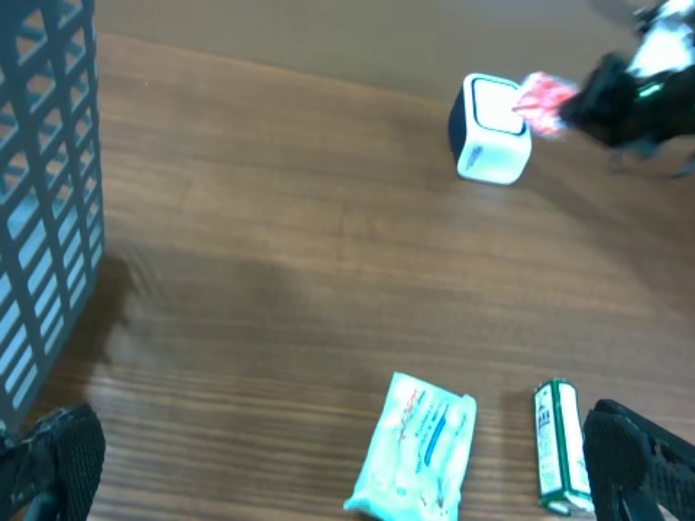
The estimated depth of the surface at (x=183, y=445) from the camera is 32.2 centimeters.
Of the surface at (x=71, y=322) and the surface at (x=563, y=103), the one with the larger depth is the surface at (x=563, y=103).
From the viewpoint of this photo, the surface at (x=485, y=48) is 67.4 centimeters away.
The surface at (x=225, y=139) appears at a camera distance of 55.3 centimeters.
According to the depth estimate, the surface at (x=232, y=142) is 55.2 centimeters from the camera.
